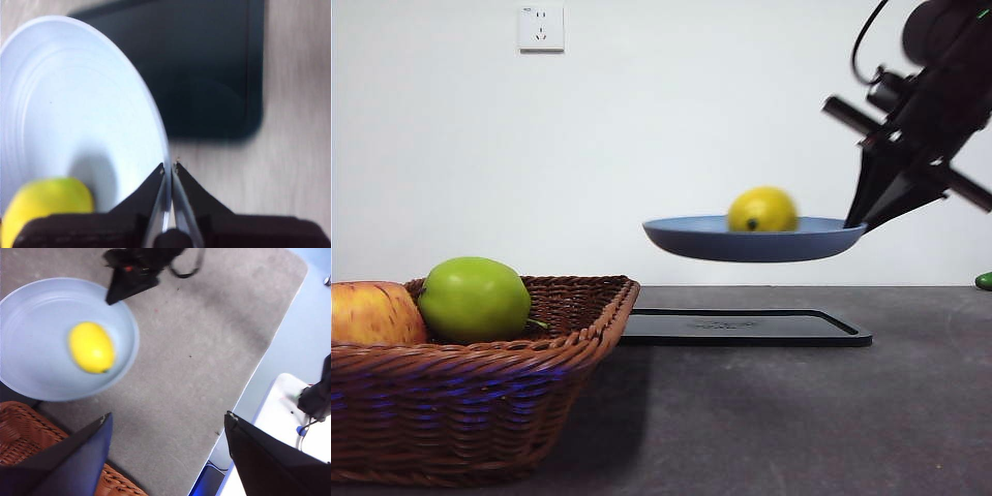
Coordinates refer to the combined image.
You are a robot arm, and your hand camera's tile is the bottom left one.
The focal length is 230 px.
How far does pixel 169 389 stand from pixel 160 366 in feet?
0.176

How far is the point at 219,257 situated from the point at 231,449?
64.4 centimetres

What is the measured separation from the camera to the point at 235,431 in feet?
0.374

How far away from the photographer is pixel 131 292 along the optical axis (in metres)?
0.386

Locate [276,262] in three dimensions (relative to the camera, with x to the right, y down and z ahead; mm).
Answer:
(308, -315, 678)

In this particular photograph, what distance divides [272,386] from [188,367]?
0.590 feet

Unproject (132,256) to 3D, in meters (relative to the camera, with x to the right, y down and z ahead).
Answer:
(-0.054, -0.169, 0.343)

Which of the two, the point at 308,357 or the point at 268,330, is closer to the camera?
the point at 268,330

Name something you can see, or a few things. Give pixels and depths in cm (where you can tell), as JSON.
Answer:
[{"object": "plate", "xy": [36, 377], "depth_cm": 39.1}, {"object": "wicker basket", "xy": [20, 436], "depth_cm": 35.9}, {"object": "lemon", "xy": [92, 347]}]

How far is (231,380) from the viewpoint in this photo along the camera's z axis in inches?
18.80

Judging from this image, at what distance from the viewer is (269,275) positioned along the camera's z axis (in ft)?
2.121

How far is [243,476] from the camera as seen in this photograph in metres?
0.108

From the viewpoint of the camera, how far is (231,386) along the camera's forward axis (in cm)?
47.1

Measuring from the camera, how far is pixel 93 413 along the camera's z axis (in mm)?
402

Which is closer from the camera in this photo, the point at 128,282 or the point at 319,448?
the point at 128,282

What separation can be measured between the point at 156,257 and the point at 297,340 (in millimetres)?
1405

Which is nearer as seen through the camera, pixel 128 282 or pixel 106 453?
pixel 106 453

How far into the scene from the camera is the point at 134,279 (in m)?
0.362
